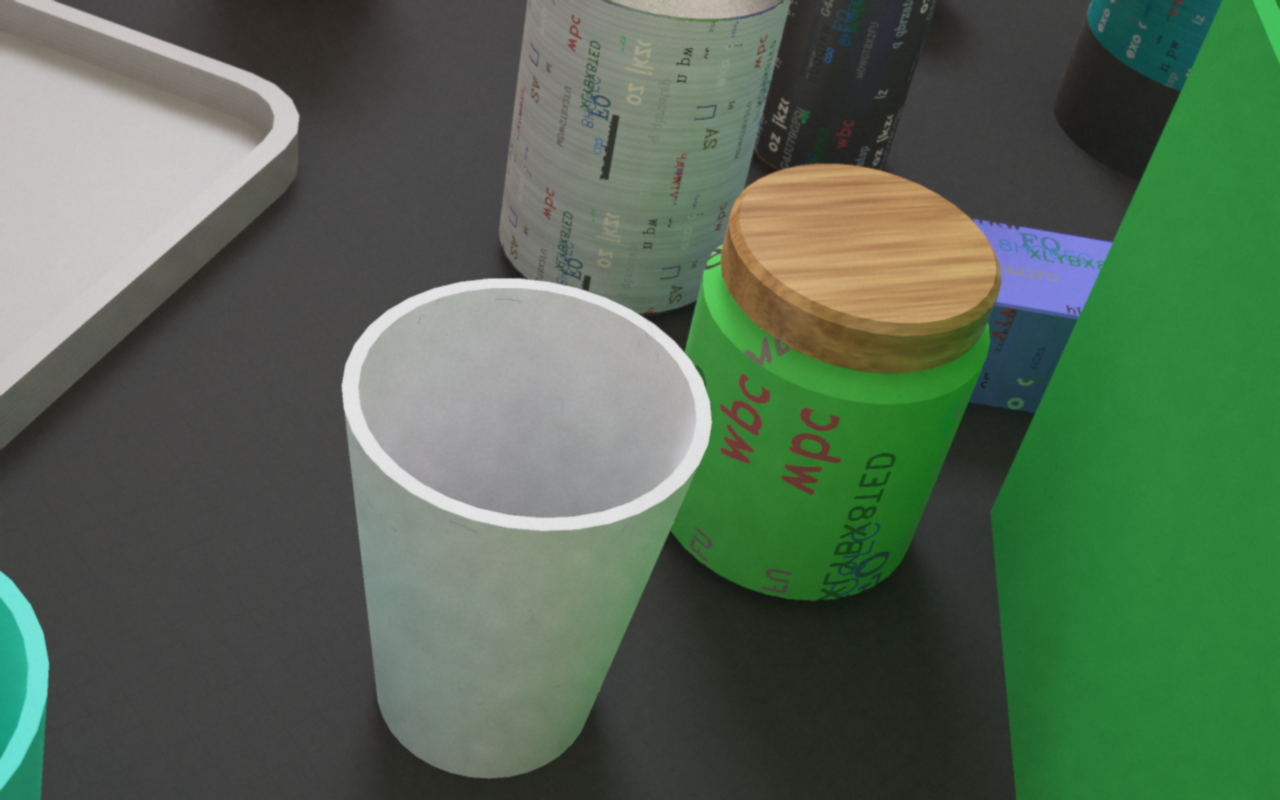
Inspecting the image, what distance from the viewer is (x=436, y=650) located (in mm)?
313

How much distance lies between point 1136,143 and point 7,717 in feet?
1.51

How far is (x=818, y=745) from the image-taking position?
0.37 metres

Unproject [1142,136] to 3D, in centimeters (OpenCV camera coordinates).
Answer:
(19.0, -9.9, 58.1)

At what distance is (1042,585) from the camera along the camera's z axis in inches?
14.95

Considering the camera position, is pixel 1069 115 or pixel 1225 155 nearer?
pixel 1225 155

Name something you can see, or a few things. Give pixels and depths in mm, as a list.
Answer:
- jar (831, 375): 350 mm

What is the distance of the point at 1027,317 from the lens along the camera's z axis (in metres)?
0.45

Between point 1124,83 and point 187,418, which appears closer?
point 187,418

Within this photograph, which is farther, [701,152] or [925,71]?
[925,71]

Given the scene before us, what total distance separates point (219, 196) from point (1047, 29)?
385mm

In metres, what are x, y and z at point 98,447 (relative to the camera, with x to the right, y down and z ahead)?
(-0.142, 0.012, 0.404)

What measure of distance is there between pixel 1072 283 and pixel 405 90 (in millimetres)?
246

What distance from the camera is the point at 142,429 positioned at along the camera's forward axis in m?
0.41

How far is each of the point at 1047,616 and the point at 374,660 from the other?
160mm

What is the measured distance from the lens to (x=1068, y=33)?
2.217 ft

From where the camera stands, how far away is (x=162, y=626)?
1.198 ft

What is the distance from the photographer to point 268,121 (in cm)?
51.0
